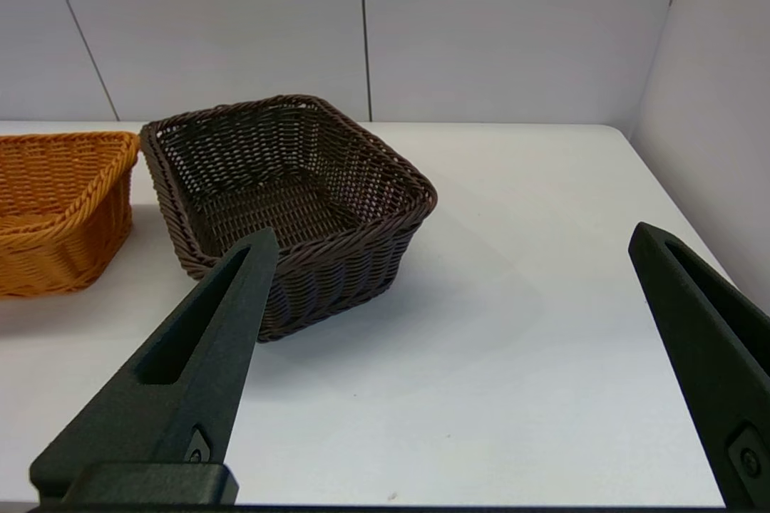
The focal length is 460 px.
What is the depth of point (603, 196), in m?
0.554
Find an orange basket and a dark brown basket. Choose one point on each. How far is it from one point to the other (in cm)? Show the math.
Orange basket: at (40, 184), depth ≈ 49.6 cm
Dark brown basket: at (268, 162), depth ≈ 53.4 cm
Gap in the image plane ≈ 23.9 cm
Depth gap = 53.4 - 49.6 = 3.8 cm
Total distance = √(gap in the image plane² + depth gap²) = √(23.9² + 3.8²) = 24.2 cm
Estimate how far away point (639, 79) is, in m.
0.670
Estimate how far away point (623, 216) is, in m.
0.520
